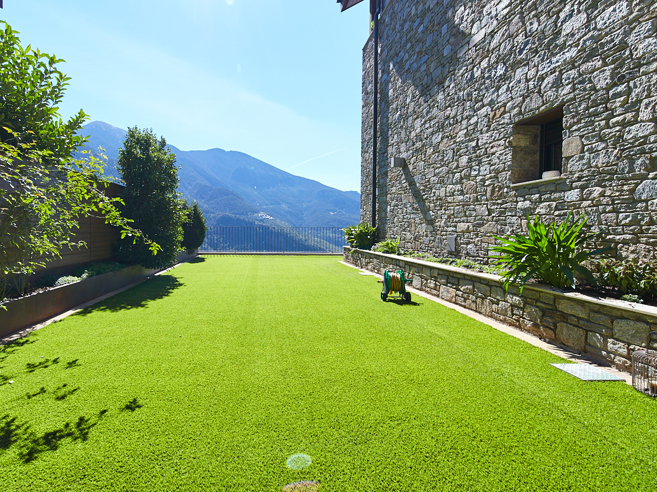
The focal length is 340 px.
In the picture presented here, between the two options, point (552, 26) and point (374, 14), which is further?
point (374, 14)

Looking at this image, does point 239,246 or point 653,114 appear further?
point 239,246

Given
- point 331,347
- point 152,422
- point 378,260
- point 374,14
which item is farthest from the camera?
point 374,14

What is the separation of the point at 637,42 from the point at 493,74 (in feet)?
8.19

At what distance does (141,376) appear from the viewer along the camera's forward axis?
281cm

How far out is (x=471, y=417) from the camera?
2714 mm

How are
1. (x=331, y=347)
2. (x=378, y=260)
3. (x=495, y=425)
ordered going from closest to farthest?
(x=495, y=425) < (x=331, y=347) < (x=378, y=260)

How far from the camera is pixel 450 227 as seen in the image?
805 cm

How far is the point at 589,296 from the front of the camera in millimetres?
4249

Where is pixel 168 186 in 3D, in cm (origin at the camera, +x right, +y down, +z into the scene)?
(-445, -161, 838)

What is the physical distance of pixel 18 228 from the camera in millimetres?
3512

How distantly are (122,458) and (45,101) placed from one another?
4.76 m

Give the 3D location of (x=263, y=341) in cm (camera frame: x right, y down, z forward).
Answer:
(-85, 115, 397)

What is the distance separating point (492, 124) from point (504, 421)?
569cm

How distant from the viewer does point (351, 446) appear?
2.20m

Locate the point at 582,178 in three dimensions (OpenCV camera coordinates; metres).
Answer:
(3.14, -0.89, 5.17)

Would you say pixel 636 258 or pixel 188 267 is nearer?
pixel 636 258

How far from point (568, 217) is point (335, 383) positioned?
12.6 ft

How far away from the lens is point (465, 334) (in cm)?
472

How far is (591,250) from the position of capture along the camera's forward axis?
4878 millimetres

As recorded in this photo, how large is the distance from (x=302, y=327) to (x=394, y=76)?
928cm

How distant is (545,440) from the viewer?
8.29 feet

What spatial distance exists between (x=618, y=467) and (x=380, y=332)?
249 centimetres
